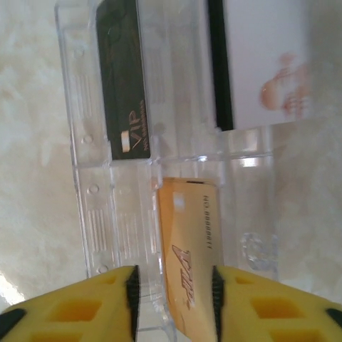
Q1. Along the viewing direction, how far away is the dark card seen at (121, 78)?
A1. 15.0 centimeters

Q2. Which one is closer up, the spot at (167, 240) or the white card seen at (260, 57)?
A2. the white card seen at (260, 57)

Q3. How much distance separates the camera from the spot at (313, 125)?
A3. 22.7 centimeters

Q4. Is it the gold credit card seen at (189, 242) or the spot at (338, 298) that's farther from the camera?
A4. the spot at (338, 298)

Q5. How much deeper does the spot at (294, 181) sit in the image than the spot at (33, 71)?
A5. 3.2 centimeters

